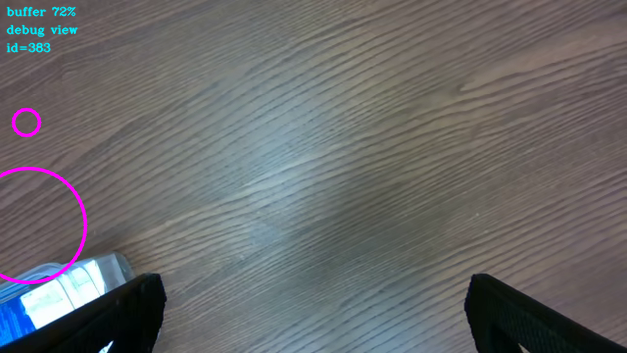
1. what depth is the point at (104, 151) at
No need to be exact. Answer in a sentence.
The point at (104, 151) sits about 0.36m away.
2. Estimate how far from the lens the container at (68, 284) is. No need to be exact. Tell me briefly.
0.31m, roughly.
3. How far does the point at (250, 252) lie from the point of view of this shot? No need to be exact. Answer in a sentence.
It's roughly 0.36m from the lens.
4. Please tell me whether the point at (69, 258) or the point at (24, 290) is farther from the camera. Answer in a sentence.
That's the point at (69, 258).
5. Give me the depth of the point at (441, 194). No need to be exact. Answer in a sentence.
I'd estimate 0.36m.
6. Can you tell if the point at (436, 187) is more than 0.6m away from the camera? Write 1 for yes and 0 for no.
0
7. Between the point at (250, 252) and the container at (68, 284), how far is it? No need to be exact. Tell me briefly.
0.18m
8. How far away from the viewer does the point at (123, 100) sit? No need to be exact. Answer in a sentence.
It's 0.36m away.
